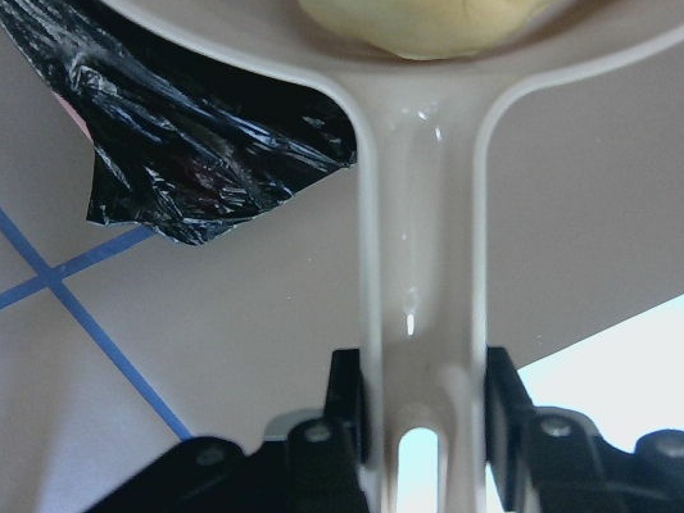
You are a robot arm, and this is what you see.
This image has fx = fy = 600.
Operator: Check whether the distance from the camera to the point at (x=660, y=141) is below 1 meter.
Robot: yes
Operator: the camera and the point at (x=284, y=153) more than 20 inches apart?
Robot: no
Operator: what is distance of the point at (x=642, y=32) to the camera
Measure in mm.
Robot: Its depth is about 156 millimeters.
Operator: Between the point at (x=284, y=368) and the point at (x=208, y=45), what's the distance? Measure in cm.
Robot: Estimated: 33.1 centimeters.
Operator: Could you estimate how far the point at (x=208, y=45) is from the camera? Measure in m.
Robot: Around 0.152 meters.
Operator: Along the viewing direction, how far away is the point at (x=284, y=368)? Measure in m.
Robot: I'd estimate 0.454 meters.
